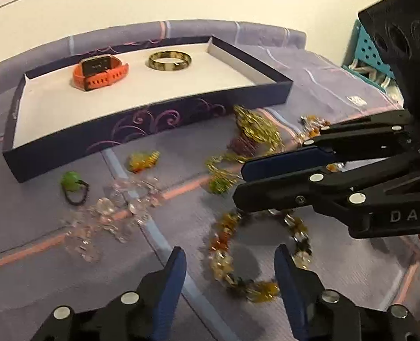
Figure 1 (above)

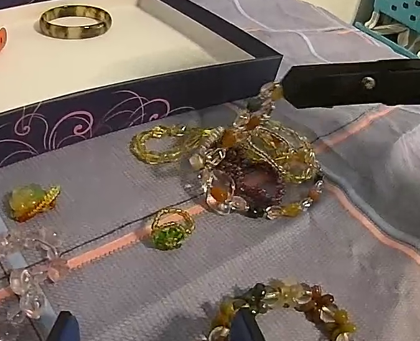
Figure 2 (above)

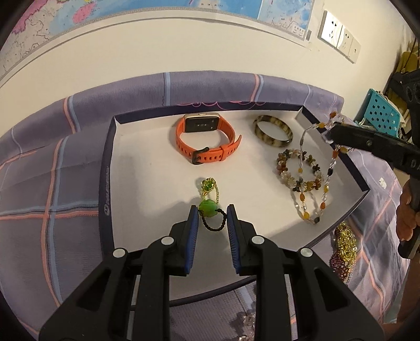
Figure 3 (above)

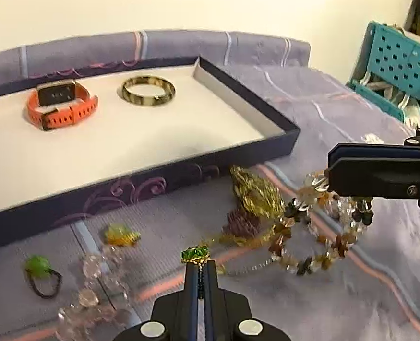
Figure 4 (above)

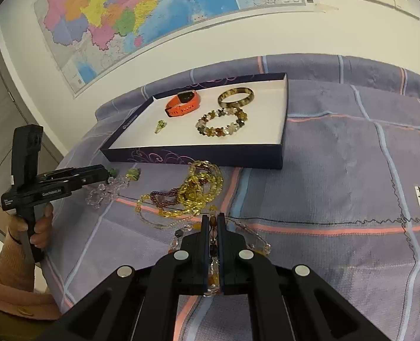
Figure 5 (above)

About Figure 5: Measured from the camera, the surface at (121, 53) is 412 mm away.
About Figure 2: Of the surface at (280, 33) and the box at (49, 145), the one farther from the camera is the surface at (280, 33).
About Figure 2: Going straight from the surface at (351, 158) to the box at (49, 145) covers 184 mm.
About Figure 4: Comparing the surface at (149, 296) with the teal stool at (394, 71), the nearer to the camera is the surface at (149, 296).
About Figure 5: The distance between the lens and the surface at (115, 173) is 263 mm.
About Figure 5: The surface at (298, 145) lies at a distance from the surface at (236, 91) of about 177 mm.
